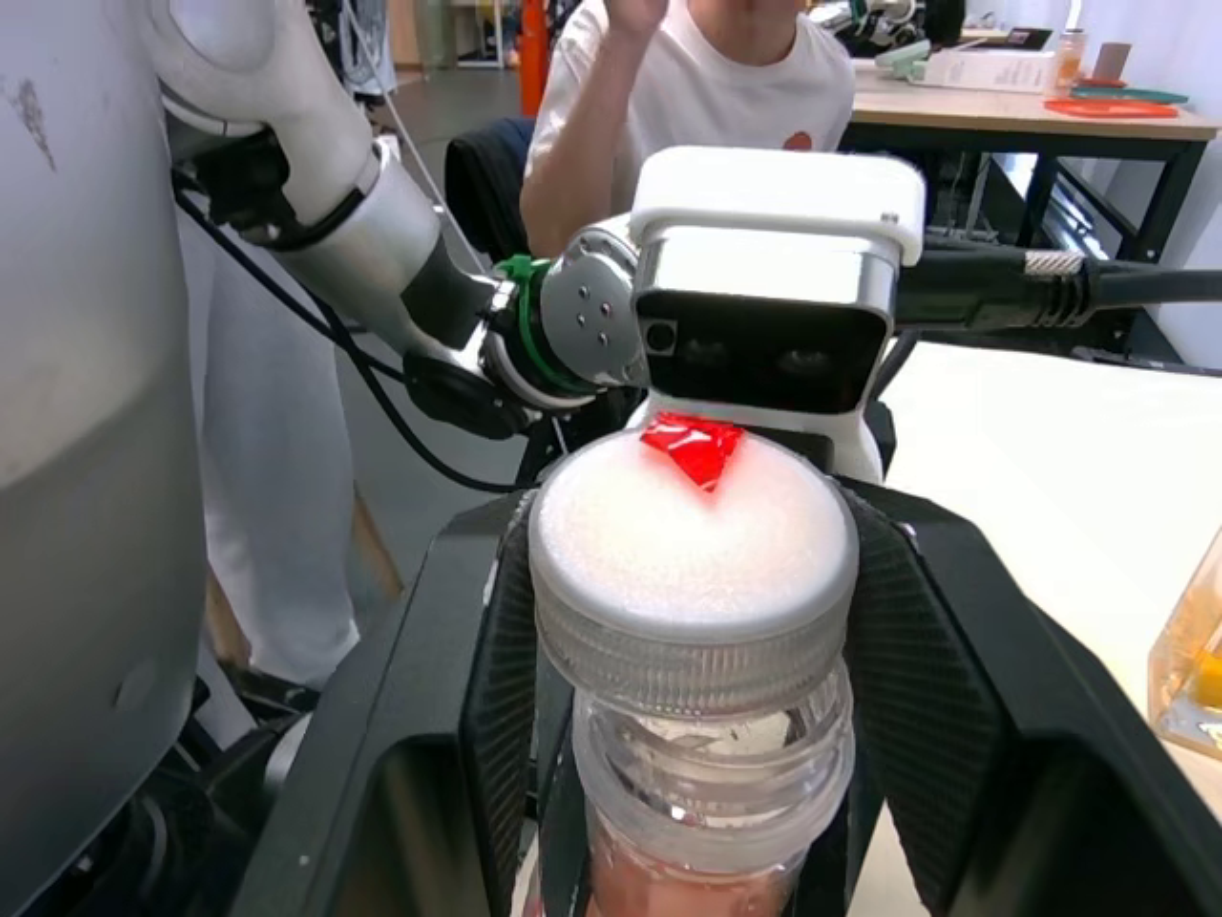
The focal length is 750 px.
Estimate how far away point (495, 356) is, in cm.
33.2
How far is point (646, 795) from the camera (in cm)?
9.2
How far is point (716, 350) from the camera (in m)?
0.128
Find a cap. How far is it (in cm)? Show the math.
Location: (690, 600)
Edges: (533, 574), (856, 574)
Apparent size = 856 - 533 = 323 px
Real size ≈ 3.4 cm
Distance from the camera = focal length × real size / apparent size = 750 × 3.4 / 323 = 7.9 cm
